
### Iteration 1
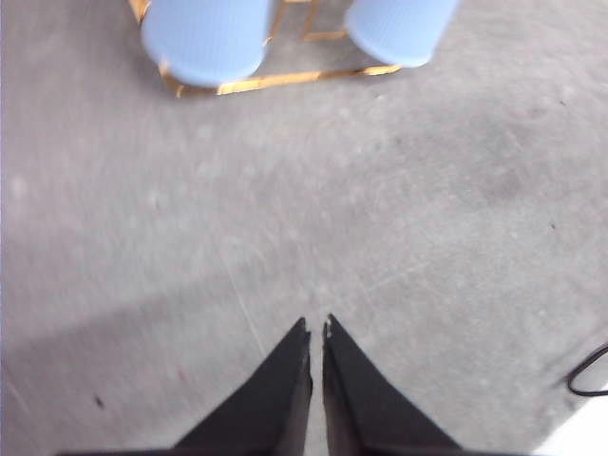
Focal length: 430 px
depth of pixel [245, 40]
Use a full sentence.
The estimated depth of pixel [245, 40] from the camera is 28.9 centimeters.
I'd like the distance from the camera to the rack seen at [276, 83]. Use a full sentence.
Measured from the camera, the rack seen at [276, 83] is 37.6 centimeters away.
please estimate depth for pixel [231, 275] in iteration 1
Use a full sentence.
The distance between the lens and pixel [231, 275] in iteration 1 is 28.8 centimeters.
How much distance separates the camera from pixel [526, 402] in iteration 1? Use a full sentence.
The picture puts pixel [526, 402] in iteration 1 at a depth of 31.8 centimeters.

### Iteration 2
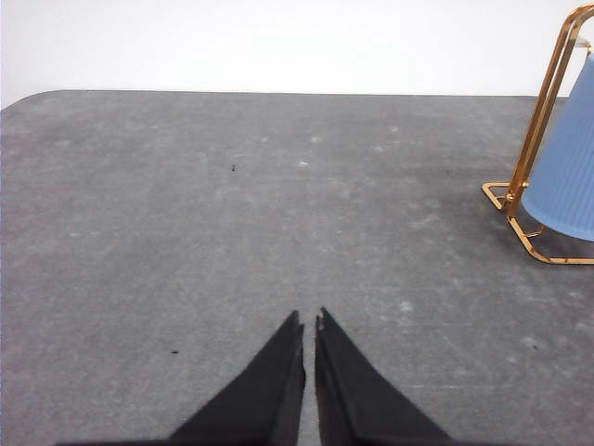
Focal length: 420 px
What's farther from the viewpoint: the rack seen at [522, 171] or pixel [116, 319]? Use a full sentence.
Looking at the rack seen at [522, 171] and pixel [116, 319], the one further back is the rack seen at [522, 171].
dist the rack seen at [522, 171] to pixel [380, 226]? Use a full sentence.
The straight-line distance between the rack seen at [522, 171] and pixel [380, 226] is 12.9 centimeters.
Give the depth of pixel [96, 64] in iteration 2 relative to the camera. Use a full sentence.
Pixel [96, 64] in iteration 2 lies at roughly 66.0 centimeters from the camera.
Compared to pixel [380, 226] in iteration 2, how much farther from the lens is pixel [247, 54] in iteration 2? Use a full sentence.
The camera's distance to pixel [247, 54] in iteration 2 is greater than its distance to pixel [380, 226] in iteration 2 by 28.5 centimeters.
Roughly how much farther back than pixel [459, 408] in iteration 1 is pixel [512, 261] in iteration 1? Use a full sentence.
The distance from the camera to pixel [512, 261] in iteration 1 minus the distance to pixel [459, 408] in iteration 1 comes out to 7.7 centimeters.
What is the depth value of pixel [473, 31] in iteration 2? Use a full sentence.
Pixel [473, 31] in iteration 2 sits 64.6 centimeters from the camera.
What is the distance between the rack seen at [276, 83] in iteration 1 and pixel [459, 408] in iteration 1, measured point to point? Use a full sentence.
As the crow flies, the rack seen at [276, 83] in iteration 1 to pixel [459, 408] in iteration 1 is 29.4 centimeters.
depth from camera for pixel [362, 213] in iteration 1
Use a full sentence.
Relative to the camera, pixel [362, 213] in iteration 1 sits at a depth of 34.6 centimeters.
